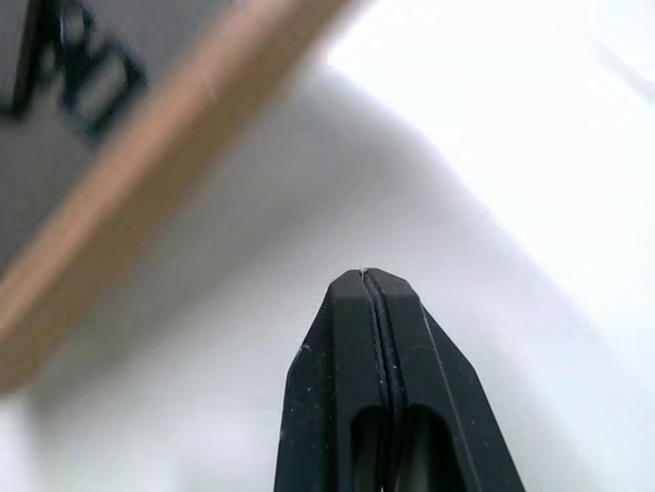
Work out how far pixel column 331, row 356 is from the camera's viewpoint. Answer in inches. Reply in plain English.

Pixel column 331, row 356 has a depth from the camera of 2.5 inches.

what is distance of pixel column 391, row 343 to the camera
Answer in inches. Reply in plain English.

In this image, the depth of pixel column 391, row 343 is roughly 2.6 inches.

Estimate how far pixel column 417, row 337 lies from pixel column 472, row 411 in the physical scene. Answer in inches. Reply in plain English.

The real-world distance between pixel column 472, row 411 and pixel column 417, row 337 is approximately 0.5 inches.

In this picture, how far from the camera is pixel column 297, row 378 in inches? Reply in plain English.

Relative to the camera, pixel column 297, row 378 sits at a depth of 2.5 inches.

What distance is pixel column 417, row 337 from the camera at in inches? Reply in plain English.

The depth of pixel column 417, row 337 is 2.6 inches.

